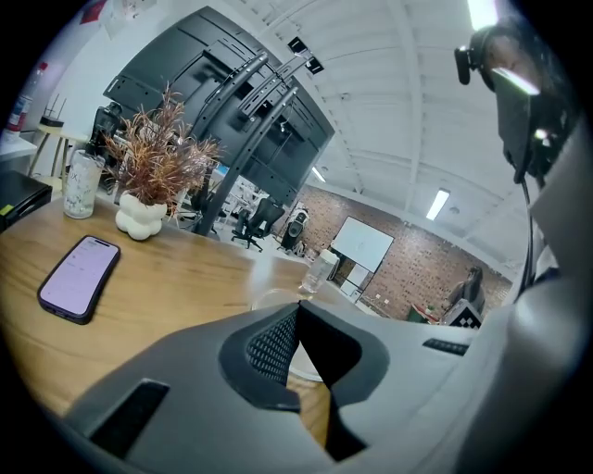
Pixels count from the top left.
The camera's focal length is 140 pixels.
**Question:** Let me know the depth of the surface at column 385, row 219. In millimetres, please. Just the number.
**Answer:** 3303

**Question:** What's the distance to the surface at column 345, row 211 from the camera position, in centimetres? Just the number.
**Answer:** 387.7

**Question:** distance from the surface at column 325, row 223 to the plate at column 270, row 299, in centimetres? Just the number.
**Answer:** 388.6

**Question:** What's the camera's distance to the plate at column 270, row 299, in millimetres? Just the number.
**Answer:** 315

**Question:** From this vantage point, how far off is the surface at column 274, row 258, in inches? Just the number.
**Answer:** 24.8

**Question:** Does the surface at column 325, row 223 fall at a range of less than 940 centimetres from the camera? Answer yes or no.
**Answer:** Yes.

